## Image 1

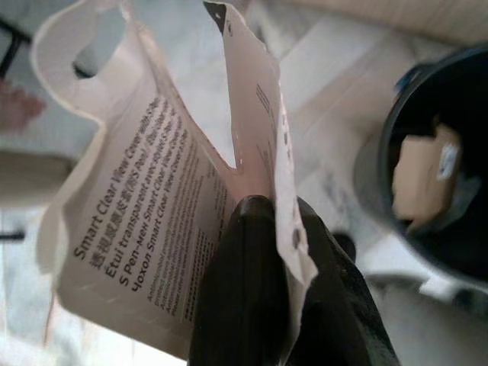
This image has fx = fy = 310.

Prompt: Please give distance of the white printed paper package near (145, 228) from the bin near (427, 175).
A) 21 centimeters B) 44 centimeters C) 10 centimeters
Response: B

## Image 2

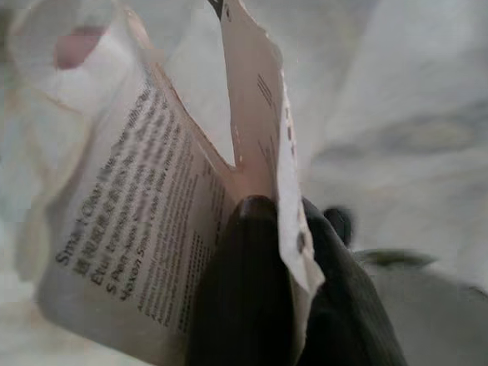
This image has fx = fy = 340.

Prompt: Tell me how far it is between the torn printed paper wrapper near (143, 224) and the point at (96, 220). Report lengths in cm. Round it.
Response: 1 centimeter.

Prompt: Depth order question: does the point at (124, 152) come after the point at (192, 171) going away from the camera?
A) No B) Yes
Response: A

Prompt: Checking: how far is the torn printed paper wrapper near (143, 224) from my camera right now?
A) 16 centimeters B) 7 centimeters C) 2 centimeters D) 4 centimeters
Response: B

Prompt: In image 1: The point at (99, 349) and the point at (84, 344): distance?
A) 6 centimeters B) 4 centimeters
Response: B

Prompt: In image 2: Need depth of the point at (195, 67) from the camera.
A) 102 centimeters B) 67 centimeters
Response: B

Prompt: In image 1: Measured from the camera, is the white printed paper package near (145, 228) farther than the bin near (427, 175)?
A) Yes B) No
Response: B

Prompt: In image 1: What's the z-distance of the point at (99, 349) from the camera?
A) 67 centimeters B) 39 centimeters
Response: A

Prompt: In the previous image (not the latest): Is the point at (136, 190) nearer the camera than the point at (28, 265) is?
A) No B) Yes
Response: B

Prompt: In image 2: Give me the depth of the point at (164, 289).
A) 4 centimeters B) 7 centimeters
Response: B

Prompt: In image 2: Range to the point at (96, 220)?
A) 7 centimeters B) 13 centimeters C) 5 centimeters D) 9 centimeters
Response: A

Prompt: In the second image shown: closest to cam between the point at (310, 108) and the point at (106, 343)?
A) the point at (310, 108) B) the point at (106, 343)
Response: B

